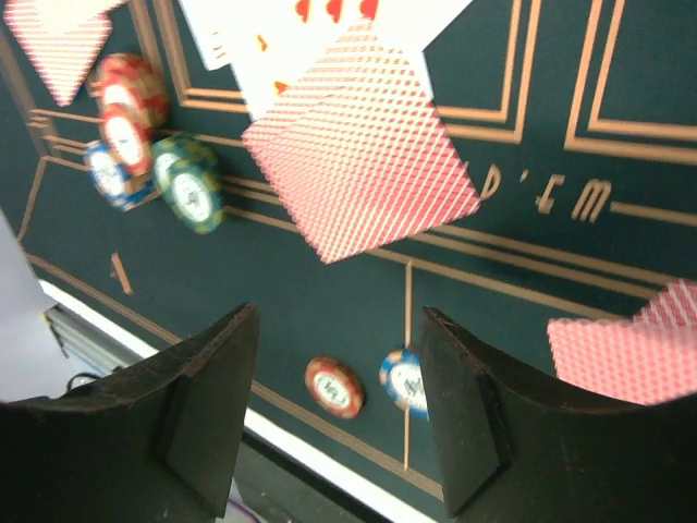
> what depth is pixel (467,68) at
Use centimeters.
13 cm
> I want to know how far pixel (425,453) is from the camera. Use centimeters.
24 cm
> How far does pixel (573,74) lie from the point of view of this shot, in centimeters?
12 cm
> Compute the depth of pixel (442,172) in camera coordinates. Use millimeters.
154 mm
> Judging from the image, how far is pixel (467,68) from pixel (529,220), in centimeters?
5 cm
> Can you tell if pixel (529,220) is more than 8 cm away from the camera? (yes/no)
yes
